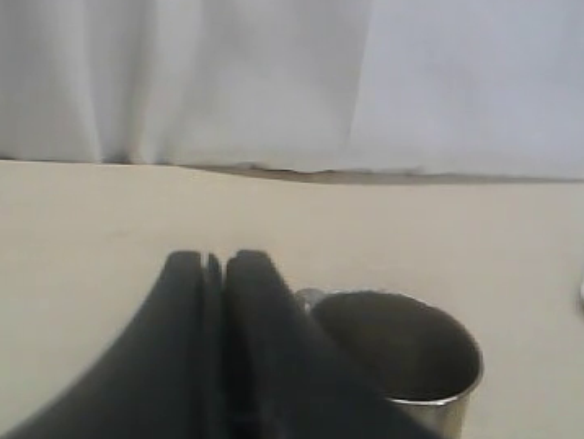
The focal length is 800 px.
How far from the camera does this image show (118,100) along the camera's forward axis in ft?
2.18

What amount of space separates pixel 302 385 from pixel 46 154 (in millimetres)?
630

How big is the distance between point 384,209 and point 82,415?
1.998ft

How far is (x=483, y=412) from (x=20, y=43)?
0.43m

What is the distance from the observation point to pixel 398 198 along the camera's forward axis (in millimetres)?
695

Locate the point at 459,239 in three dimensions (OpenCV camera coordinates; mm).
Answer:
(129, 14, 643)

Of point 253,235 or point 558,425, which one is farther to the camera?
point 253,235

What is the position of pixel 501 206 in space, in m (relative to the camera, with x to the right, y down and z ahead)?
(0.178, -0.012, 0.706)

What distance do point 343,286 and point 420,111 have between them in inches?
8.51

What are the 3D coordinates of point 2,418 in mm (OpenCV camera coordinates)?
(-147, 100, 412)

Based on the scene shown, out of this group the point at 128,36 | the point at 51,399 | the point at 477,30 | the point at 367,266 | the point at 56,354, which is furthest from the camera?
the point at 477,30

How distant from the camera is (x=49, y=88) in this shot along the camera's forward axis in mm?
643

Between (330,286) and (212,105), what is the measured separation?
20.4cm

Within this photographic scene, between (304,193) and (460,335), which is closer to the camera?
(460,335)

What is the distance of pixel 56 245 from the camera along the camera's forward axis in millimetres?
561

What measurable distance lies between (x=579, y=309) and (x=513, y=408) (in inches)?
5.20

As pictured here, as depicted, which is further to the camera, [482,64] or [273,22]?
[482,64]

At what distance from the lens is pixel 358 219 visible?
0.65 m

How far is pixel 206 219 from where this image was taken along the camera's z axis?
62.1 cm

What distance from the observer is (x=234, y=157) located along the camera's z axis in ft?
2.29

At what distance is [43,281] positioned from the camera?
20.51 inches

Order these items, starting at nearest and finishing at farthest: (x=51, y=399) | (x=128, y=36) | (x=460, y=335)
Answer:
(x=460, y=335) < (x=51, y=399) < (x=128, y=36)

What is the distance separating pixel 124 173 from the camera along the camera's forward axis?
2.204 feet
